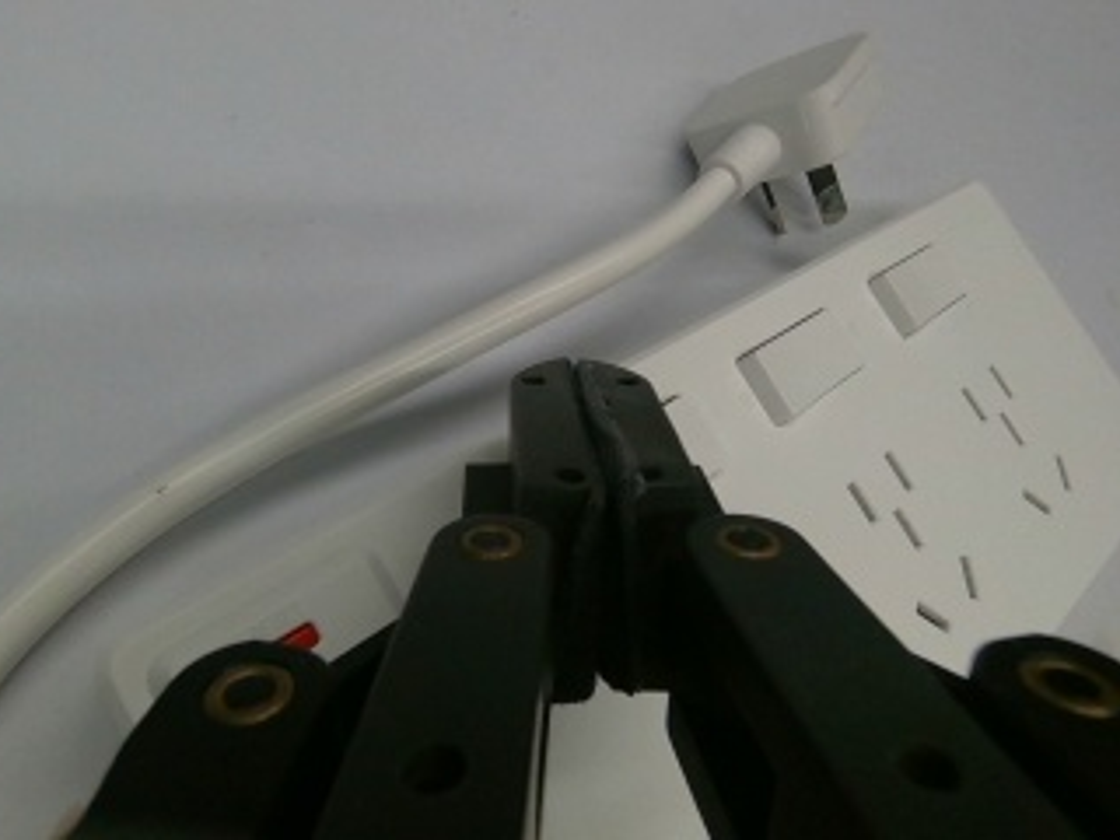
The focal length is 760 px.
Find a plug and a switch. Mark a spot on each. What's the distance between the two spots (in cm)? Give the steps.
Plug: at (806, 96), depth ~ 15.2 cm
Switch: at (803, 362), depth ~ 13.7 cm
Offset across the image ~ 5.5 cm
Depth offset = 15.2 - 13.7 = 1.5 cm
Distance = sqrt(offset across the image**2 + depth offset**2) = sqrt(5.5**2 + 1.5**2) = 5.7 cm
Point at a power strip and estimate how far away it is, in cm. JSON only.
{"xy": [901, 407], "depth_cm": 14.5}
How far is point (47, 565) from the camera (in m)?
0.098
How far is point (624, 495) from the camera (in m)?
0.083
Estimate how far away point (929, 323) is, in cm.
15.6
